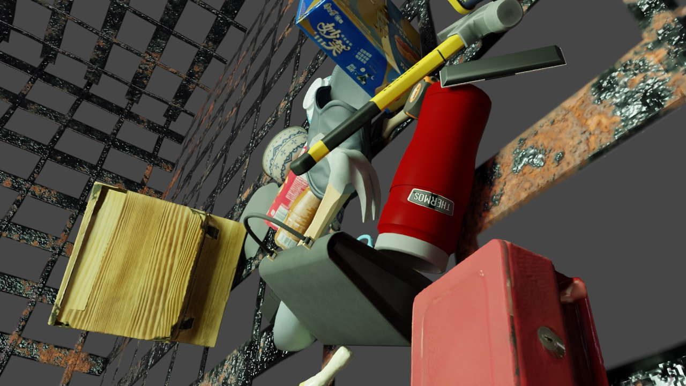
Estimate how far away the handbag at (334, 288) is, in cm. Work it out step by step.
Edge pixels: (261, 261), (411, 343)
Real span parallel to the image plane ≈ 19.0 cm
Apparent span = √((411 - 261)² + (343 - 261)²) = 171 px
Focal length ≈ 490 px
Depth = focal length × real span / apparent span = 490 × 19.0 / 171 = 54.4 cm
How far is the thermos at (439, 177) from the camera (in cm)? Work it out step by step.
Edge pixels: (468, 85), (408, 266)
Real span parallel to the image plane ≈ 21.2 cm
Apparent span = √((468 - 408)² + (266 - 85)²) = 191 px
Depth = focal length × real span / apparent span = 490 × 21.2 / 191 = 54.4 cm
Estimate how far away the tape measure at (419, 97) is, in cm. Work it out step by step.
Edge pixels: (430, 76), (409, 116)
Real span parallel to the image plane ≈ 6.2 cm
Apparent span = √((430 - 409)² + (116 - 76)²) = 45 px
Depth = focal length × real span / apparent span = 490 × 6.2 / 45 = 67.5 cm
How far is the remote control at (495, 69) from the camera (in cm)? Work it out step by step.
Edge pixels: (440, 78), (562, 54)
Real span parallel to the image plane ≈ 13.0 cm
Apparent span = √((562 - 440)² + (78 - 54)²) = 124 px
Depth = focal length × real span / apparent span = 490 × 13.0 / 124 = 51.4 cm
